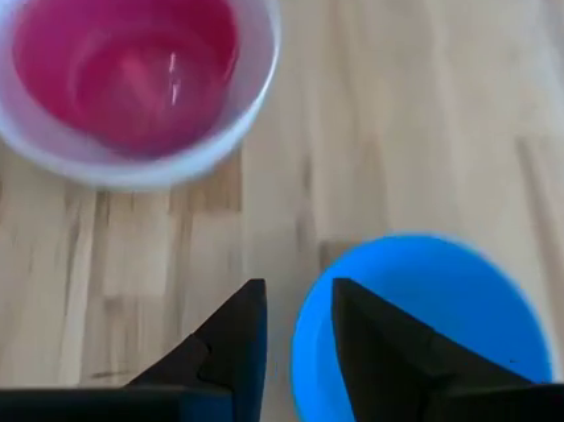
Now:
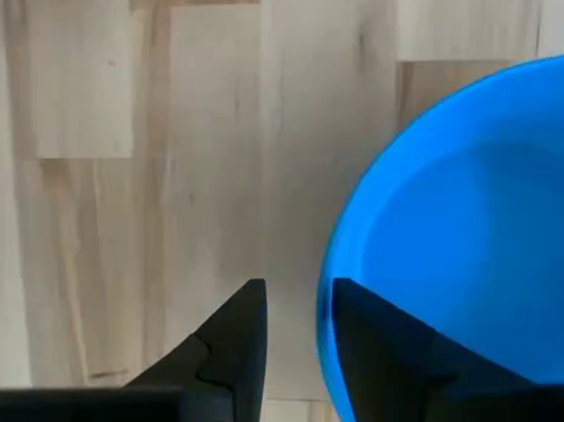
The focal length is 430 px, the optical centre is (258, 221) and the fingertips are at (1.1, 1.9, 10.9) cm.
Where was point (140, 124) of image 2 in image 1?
[171, 276]
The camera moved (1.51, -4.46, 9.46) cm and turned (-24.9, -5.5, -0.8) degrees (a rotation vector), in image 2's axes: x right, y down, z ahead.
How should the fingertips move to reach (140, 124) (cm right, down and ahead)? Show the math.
In image 1: (171, 276)
Lens distortion: small
With the camera's turn undone = (171, 276) rotated by (24.9, 5.5, 0.8) degrees = (212, 84)
Shift in x = 212 - 140 = 72 px
Pixels from centre = 212 - 258 = -46 px
Depth = (focal length * move right - pixels from centre * move ahead) / shift = (430 * 1.51 - (-46) * 9.46) / 72 = (649.3 - (-435.16)) / 72 = 1084.46 / 72 = 15.1 cm
Right of the camera = (x - centre x) * depth / focal length = (140 - 258) * 15.1 / 430 = -4.1 cm
Down from the camera = (y - centre y) * depth / focal length = (124 - 221) * 15.1 / 430 = -3.4 cm
Offset = (right, down, depth) - fingertips = (-4.1, -3.4, 15.1) - (1.1, 1.9, 10.9) = (-5.2, -5.3, 4.2) cm
Between the fingers? no
